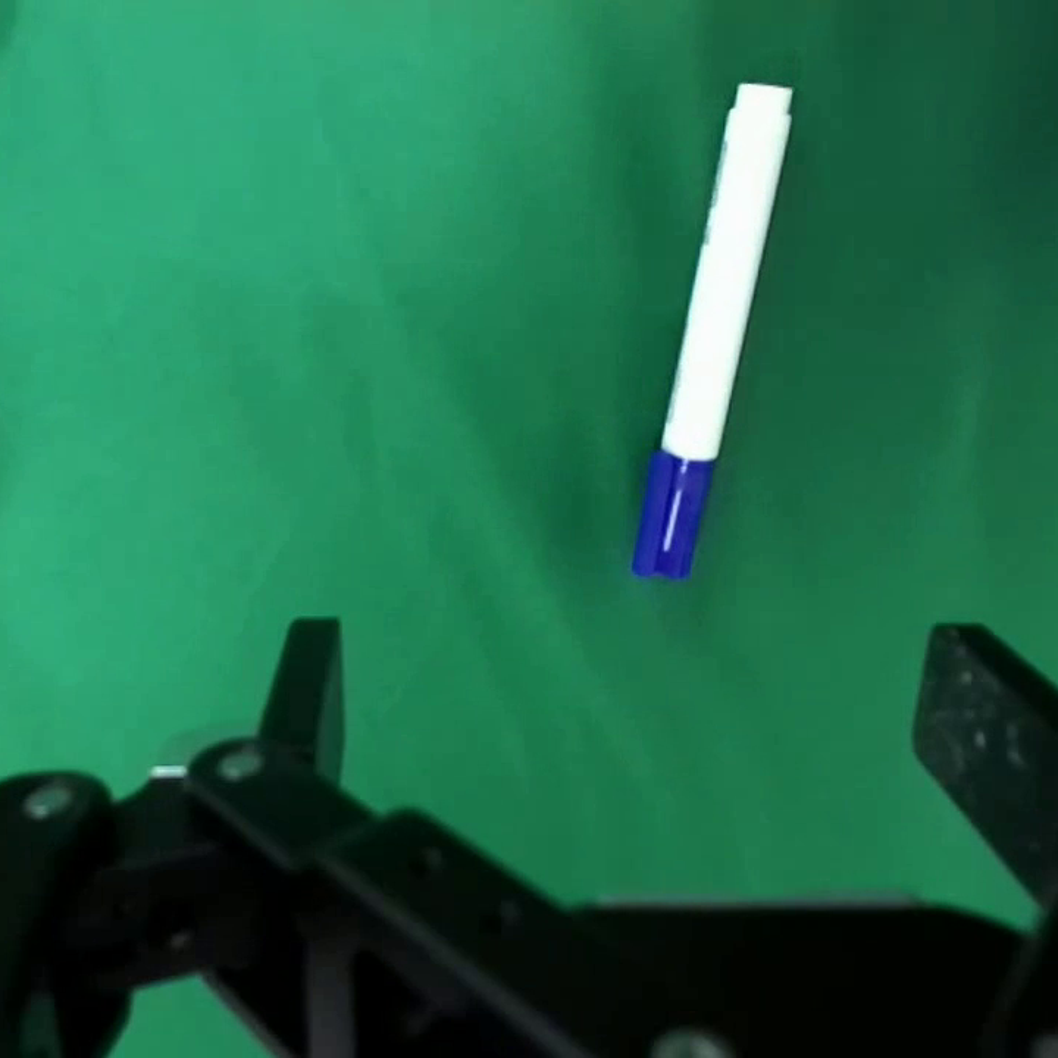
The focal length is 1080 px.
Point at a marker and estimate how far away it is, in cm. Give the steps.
Location: (760, 112)
Edges: (658, 576), (767, 86)
Size in pixels = √((767 − 658)² + (576 − 86)²) = 502 px
True size ≈ 13.2 cm
Depth = focal length × true size ÷ size in pixels = 1080 × 13.2 ÷ 502 = 28.4 cm
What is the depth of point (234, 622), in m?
0.34
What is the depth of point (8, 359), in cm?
30.8
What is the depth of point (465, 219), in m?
0.29
